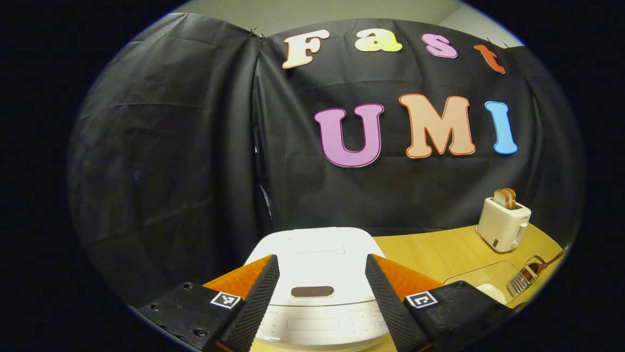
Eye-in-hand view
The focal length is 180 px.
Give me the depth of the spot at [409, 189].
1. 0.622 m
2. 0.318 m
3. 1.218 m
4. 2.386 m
1
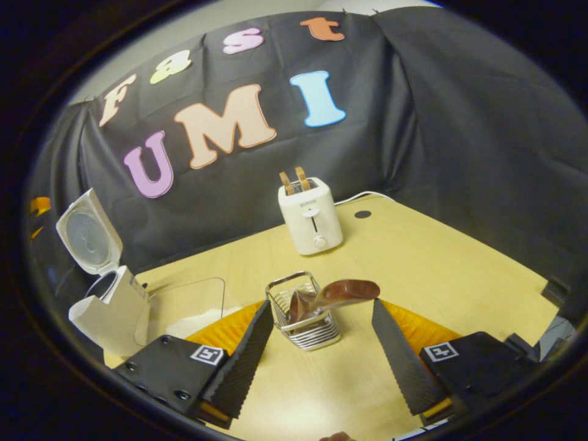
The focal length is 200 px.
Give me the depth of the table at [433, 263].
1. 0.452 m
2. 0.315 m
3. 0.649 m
2
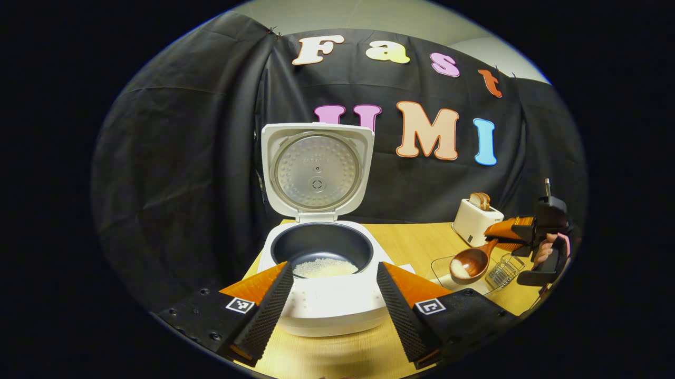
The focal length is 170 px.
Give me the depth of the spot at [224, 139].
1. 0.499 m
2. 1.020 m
1
